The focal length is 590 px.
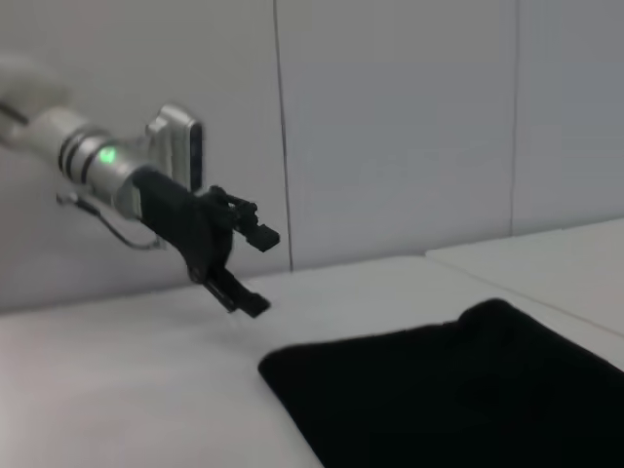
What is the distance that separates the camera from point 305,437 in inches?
16.25

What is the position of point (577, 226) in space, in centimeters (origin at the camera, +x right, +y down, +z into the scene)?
(46.2, -1.5, 106.0)

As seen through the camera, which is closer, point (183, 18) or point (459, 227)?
point (183, 18)

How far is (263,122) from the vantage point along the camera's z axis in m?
0.813

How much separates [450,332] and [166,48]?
0.489m

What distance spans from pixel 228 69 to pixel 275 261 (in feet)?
0.906

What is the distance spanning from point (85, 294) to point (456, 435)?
0.538m

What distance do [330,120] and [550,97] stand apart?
392 millimetres

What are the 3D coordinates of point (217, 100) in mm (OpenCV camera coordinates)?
(-133, -178, 784)

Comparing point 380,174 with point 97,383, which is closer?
point 97,383

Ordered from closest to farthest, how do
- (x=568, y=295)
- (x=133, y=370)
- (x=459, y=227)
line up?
1. (x=133, y=370)
2. (x=568, y=295)
3. (x=459, y=227)

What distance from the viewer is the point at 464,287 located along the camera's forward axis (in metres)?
0.744

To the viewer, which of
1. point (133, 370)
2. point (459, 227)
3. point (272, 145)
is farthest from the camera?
point (459, 227)

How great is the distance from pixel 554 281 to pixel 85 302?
597 mm

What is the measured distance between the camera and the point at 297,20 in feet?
2.625

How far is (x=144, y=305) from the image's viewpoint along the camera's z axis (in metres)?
0.730

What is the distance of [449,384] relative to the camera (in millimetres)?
483

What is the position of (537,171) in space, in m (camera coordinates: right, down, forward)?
(0.371, -0.109, 1.005)

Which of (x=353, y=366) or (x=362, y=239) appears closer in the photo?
(x=353, y=366)

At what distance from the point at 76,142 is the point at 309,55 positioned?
373 millimetres

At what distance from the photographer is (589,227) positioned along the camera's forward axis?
3.393 ft

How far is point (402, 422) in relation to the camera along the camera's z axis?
0.428m

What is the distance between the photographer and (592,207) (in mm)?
1067
